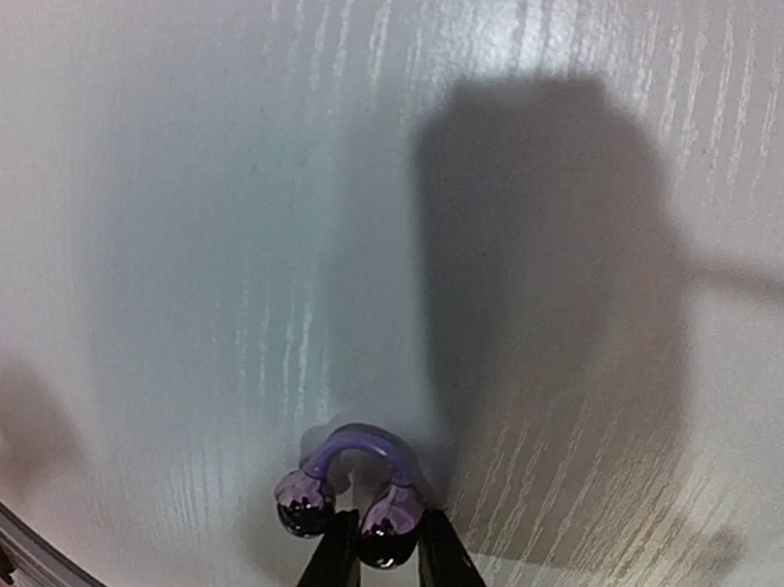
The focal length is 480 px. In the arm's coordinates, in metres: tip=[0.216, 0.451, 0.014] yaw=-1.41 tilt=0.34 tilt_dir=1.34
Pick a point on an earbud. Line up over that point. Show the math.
Earbud: pixel (304, 495)
Where the gripper would land: (388, 530)
Error right in the image ≈ -0.015 m
Error up in the image ≈ 0.012 m
Image right, in the arm's axes = (cos(yaw), sin(yaw)) = (cos(-1.41), sin(-1.41)) = (0.160, -0.987)
Image up, in the arm's axes = (-sin(yaw), cos(yaw)) = (0.987, 0.160)
Move = error right × image right + error up × image up = -0.015 × (0.160, -0.987) + 0.012 × (0.987, 0.160) = (0.009, 0.017) m
Target = tip + move = (0.216, 0.451) + (0.009, 0.017) = (0.225, 0.468) m
Distance to move = √(0.009² + 0.017²) = 0.019 m
Lined up before moving (within 0.02 m)? 0.019 < 0.02, so yes
